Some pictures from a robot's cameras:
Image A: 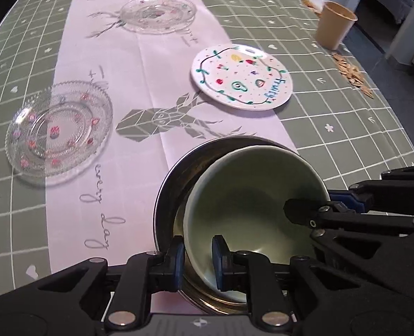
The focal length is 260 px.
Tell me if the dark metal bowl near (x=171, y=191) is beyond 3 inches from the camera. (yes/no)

Yes.

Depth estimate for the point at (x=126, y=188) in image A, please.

Around 10.2 inches.

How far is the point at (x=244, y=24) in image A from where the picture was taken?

Around 17.7 inches.

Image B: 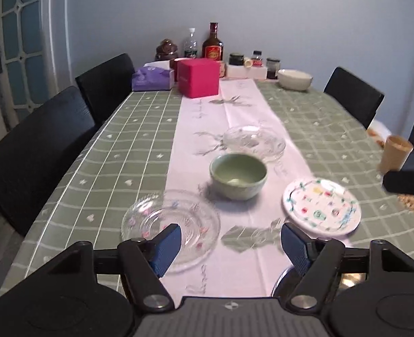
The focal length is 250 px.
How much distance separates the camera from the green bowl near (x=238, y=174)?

Around 17.8 inches.

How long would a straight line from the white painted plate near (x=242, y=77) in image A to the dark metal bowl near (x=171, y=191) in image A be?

Around 10.1 inches.

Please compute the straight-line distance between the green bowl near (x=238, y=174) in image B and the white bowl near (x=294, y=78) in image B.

Around 25.2 inches.

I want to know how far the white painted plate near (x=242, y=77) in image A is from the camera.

Around 14.0 inches.

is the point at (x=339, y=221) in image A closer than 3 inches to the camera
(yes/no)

No.

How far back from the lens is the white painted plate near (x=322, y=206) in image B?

Around 15.8 inches.

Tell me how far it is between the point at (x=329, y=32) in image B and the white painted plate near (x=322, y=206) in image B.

Around 40.9 inches.

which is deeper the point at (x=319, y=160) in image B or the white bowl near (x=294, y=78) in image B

The white bowl near (x=294, y=78) in image B.

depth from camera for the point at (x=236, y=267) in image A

Around 3.8 inches.

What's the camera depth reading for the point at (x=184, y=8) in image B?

Around 38.5 inches.

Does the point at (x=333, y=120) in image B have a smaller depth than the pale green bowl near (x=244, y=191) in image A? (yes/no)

No.

